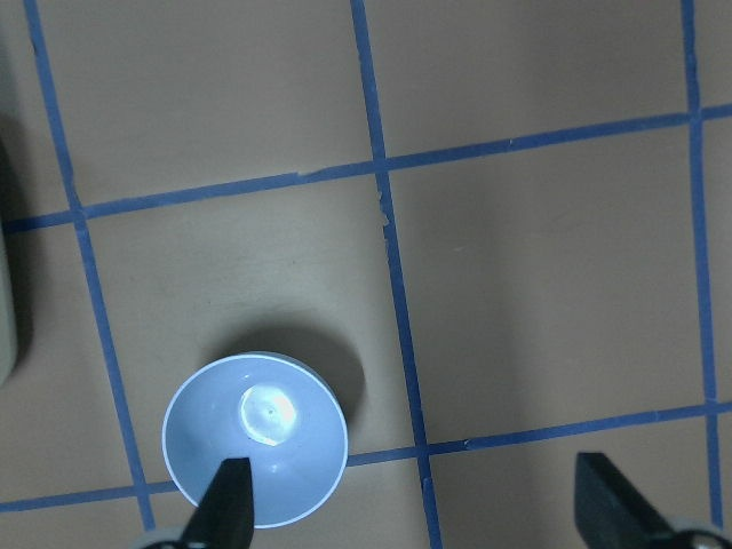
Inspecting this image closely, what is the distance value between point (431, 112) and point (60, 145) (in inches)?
11.33

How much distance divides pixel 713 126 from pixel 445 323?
0.838 ft

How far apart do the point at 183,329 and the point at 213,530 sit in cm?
34.3

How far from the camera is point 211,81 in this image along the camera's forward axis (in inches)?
15.84

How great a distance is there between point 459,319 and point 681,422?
0.686 feet

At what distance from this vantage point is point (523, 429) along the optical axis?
44.7 cm

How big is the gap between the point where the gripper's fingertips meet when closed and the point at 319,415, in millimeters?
269

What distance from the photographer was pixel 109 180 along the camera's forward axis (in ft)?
1.36

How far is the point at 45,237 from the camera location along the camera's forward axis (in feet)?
1.38

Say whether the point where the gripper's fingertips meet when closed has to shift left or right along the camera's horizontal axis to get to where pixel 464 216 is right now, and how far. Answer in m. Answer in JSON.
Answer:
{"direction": "right", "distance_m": 0.063}

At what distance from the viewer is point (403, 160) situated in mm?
411

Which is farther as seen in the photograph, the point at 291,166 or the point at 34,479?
the point at 34,479

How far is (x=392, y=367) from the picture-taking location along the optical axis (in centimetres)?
43.9

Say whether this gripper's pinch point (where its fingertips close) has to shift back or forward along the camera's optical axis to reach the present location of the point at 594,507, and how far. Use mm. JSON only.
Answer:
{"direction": "back", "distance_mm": 27}

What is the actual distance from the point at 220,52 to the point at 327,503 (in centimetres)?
37.9

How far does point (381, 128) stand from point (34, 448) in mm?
393

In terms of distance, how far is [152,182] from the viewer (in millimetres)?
414

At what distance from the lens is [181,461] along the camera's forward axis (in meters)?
0.40

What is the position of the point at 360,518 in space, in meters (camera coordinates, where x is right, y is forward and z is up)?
(-0.007, 0.461, -0.211)

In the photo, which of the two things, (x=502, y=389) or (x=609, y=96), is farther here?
(x=502, y=389)

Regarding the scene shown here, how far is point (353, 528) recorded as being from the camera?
0.46 meters

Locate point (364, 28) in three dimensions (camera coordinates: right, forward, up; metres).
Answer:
(-0.004, 0.396, 0.186)

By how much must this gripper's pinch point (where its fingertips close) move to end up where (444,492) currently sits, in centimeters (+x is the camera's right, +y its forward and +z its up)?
(5.2, 29.6, -12.8)

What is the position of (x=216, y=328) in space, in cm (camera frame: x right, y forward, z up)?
(-12.4, 43.3, -4.3)
